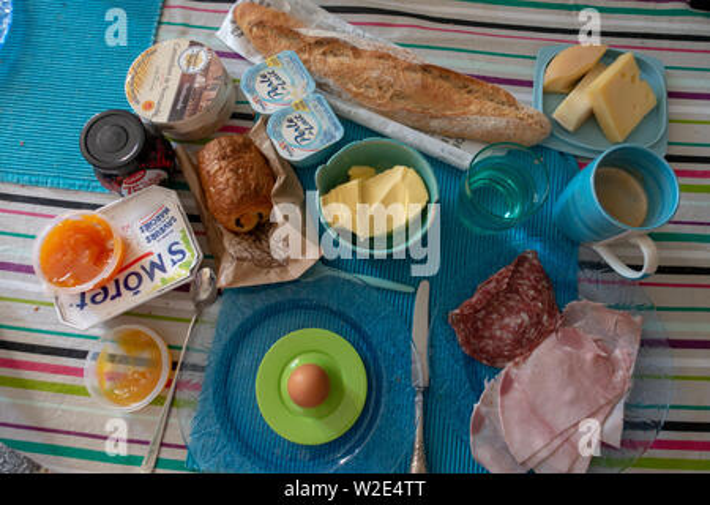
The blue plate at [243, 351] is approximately 24.3 cm in width.
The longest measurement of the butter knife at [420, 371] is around 19.4 cm.
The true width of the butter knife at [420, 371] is 1.6 cm.
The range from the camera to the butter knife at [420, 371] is 53.4 cm.
